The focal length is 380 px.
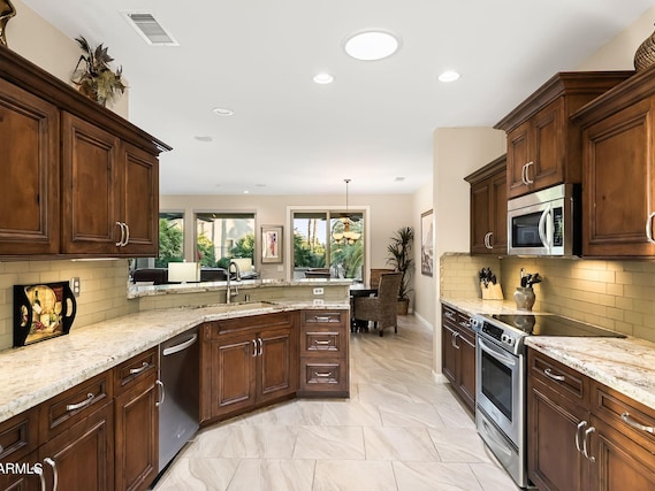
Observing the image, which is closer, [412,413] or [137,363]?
[137,363]

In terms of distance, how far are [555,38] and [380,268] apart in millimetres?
6470

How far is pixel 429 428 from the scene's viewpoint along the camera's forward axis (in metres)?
3.00

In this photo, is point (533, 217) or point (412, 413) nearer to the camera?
point (533, 217)

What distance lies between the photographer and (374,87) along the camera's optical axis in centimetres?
303

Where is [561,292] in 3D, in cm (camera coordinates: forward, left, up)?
(294, -183, -37)

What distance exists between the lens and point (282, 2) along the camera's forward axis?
200 cm

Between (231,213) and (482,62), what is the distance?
7.19 metres

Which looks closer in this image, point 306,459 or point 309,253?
point 306,459

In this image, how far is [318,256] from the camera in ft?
28.9

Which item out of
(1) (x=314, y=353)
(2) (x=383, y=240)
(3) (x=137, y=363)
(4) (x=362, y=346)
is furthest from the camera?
(2) (x=383, y=240)

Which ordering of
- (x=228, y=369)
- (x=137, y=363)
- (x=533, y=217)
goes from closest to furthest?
(x=137, y=363) < (x=533, y=217) < (x=228, y=369)

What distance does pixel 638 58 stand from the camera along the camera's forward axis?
6.04 feet

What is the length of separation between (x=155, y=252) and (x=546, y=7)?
2850 mm

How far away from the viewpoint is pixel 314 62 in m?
2.63

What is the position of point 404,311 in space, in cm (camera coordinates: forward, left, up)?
(797, -164, -140)

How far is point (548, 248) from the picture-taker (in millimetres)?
2287

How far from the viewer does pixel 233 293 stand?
3618 mm

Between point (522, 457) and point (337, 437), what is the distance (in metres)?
1.26

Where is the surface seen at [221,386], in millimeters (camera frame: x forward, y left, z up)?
(2962, 836, -1118)

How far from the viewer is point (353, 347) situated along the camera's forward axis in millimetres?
5488

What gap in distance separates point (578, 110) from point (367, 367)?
344 cm

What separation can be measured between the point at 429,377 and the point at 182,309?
2724mm
